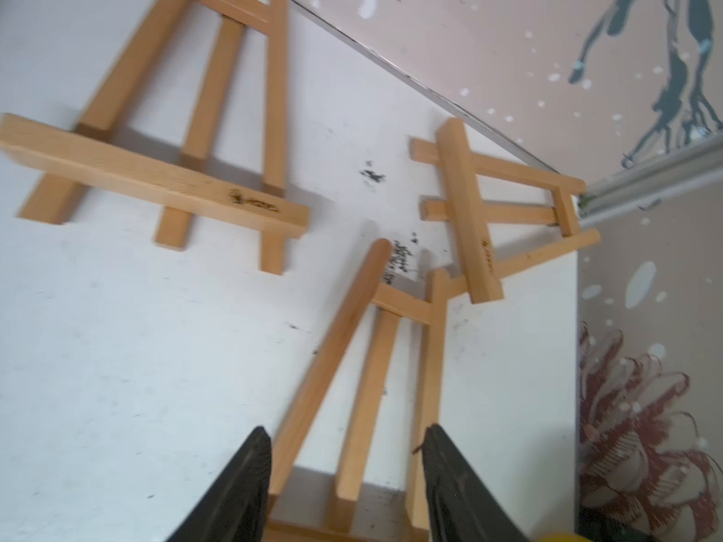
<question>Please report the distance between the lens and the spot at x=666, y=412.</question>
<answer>approx. 370 mm</answer>
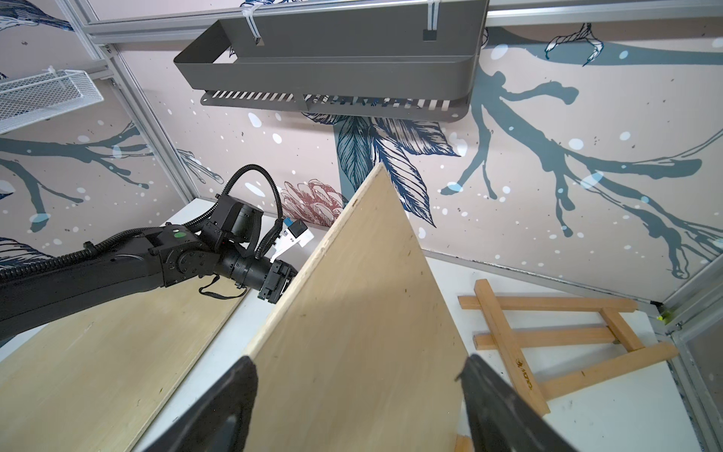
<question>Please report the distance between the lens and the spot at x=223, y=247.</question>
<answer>approx. 425 mm</answer>
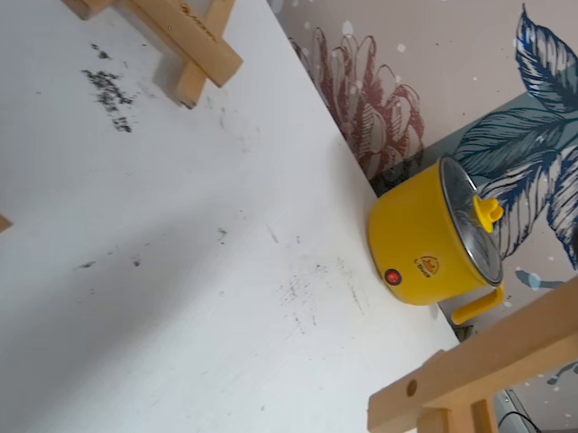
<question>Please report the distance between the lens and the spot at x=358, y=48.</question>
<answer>approx. 564 mm</answer>
